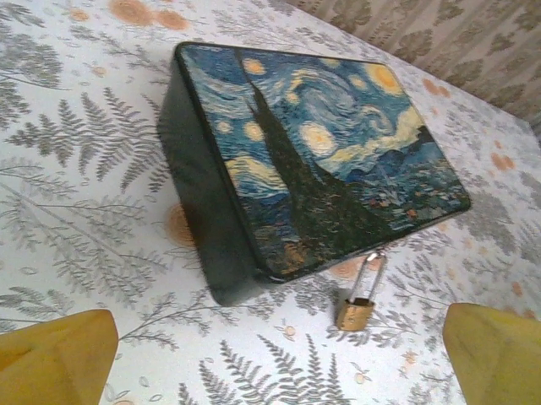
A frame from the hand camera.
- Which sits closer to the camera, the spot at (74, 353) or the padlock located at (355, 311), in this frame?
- the spot at (74, 353)
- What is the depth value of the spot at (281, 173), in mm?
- 216 mm
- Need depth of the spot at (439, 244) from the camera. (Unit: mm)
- 400 mm
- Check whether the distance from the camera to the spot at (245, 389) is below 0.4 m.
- yep
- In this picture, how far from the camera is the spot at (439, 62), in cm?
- 61.7 cm
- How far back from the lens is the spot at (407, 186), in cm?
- 27.3 cm
